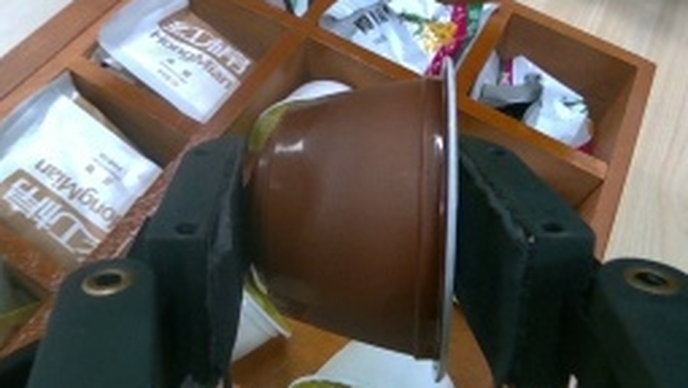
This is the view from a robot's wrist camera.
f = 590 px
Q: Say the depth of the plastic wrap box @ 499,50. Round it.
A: Not in this picture
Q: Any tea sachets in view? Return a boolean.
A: True
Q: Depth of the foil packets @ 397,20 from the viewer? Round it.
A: 25 cm
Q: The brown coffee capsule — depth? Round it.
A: 9 cm
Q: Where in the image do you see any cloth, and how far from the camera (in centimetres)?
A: No cloth in this image
